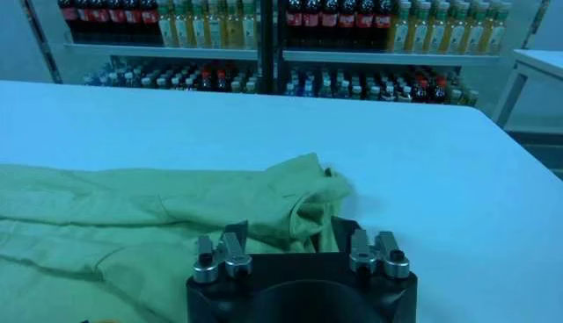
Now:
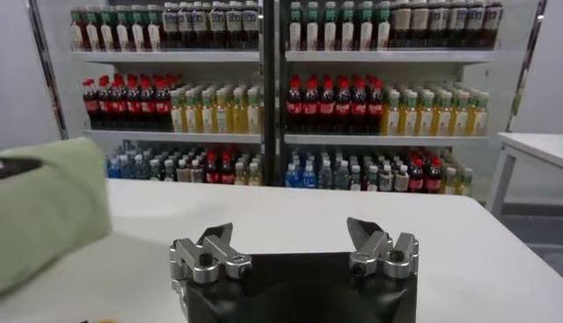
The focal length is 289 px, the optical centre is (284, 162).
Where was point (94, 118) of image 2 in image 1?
[75, 30]
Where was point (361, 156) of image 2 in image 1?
[363, 76]
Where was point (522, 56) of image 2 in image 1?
out of view
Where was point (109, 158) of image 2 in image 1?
[98, 76]
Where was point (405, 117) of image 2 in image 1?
[414, 31]
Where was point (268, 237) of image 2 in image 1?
[262, 139]
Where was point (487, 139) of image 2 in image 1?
[500, 58]
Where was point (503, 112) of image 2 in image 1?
[524, 26]
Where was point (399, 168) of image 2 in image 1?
[402, 89]
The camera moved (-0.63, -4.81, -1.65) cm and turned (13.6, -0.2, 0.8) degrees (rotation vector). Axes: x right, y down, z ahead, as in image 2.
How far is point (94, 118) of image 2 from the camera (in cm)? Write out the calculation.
Match in image 1: (75, 30)
Lens distortion: small
Without the rotation = (75, 30) rotated by (-13.6, 0.2, -0.8) degrees = (90, 109)
Shift in y = 109 - 118 = -9 px, too small to triangulate
Depth: about 140.1 cm
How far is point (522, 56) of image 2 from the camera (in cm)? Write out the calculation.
Match in image 1: out of view, so can't triangulate
Depth: about 105.8 cm
